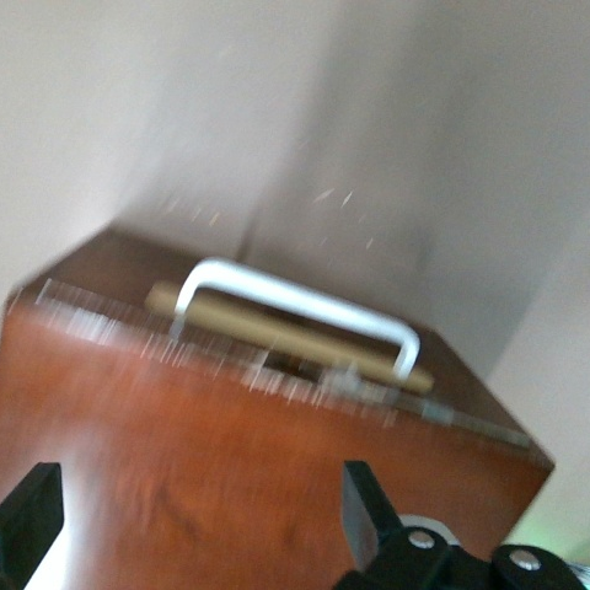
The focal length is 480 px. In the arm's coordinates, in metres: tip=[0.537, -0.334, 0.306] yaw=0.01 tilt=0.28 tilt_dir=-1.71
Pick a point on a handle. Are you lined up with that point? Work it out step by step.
Handle: at (224, 275)
Spot straight below the gripper: (234, 246)
Gap right in the image ≈ -0.002 m
Gap up in the image ≈ 0.017 m, ignoring height (the point only appears below the landing spot because of the viewpoint)
Image right, in the arm's axes = (cos(yaw), sin(yaw)) = (cos(0.01), sin(0.01)) = (1.000, 0.010)
Image up, in the arm's axes = (-sin(yaw), cos(yaw)) = (-0.010, 1.000)
Move = gap right * image right + gap up * image up = -0.002 * (1.000, 0.010) + 0.017 * (-0.010, 1.000) = (-0.002, 0.017) m
Goal = tip + move = (0.537, -0.334) + (-0.002, 0.017) = (0.535, -0.317) m
Distance to move = sqrt((-0.002)^2 + 0.017^2) = 0.017 m
Lined up (within 0.02 m)? 0.017 < 0.02, so yes
